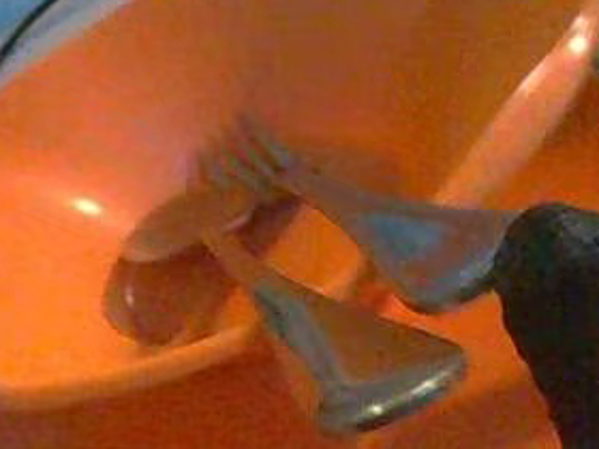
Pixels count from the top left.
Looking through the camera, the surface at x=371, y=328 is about 11.8 cm away.
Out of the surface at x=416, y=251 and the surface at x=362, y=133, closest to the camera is the surface at x=416, y=251.
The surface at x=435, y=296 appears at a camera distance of 12.1 cm.
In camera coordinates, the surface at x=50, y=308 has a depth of 23.6 cm.
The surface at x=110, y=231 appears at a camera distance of 27.6 cm.
